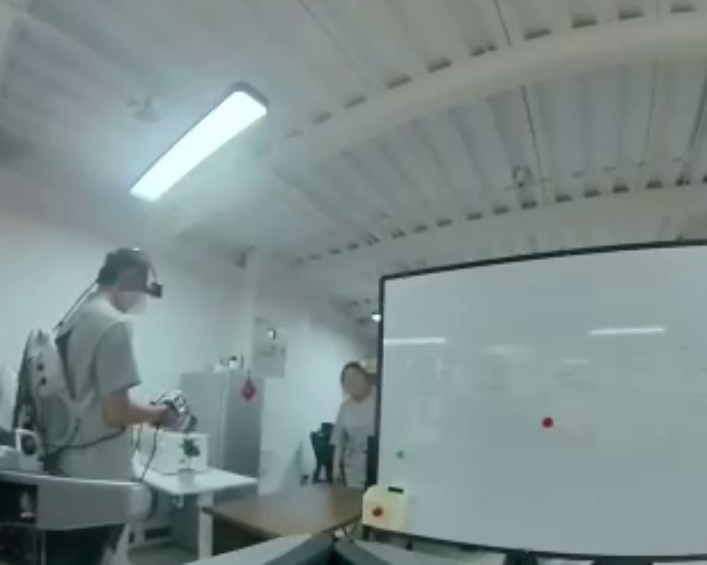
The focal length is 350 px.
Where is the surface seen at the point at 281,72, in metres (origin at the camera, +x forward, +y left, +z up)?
(2.151, 0.453, 1.395)

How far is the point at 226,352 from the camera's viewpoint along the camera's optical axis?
387.9 cm

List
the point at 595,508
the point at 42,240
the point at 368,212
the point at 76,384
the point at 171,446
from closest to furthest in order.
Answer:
the point at 595,508
the point at 76,384
the point at 171,446
the point at 42,240
the point at 368,212

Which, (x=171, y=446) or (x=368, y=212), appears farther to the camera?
(x=368, y=212)

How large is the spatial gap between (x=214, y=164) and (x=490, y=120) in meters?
2.28

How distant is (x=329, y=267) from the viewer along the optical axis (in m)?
4.60

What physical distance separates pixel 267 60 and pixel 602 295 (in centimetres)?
224.0

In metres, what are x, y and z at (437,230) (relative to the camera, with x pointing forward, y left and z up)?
(3.915, -0.941, 0.595)

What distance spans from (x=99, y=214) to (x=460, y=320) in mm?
3446

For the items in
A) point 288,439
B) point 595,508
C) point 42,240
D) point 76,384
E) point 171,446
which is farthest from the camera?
point 288,439

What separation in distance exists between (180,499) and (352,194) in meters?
2.95

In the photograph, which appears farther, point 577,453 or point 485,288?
point 485,288

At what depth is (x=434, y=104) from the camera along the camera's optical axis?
6.885 feet

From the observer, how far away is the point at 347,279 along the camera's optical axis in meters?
5.14

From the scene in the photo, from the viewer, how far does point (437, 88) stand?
2049 mm

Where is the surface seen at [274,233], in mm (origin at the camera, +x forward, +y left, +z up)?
(4125, 939, 605)

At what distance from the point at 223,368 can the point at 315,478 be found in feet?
7.52

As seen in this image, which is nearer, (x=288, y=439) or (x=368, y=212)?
(x=368, y=212)

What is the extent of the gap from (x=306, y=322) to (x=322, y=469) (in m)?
2.13

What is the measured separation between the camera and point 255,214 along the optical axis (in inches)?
146.92

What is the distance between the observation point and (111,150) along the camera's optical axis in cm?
265.3

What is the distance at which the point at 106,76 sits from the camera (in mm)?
1978

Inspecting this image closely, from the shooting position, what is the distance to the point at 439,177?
3124mm
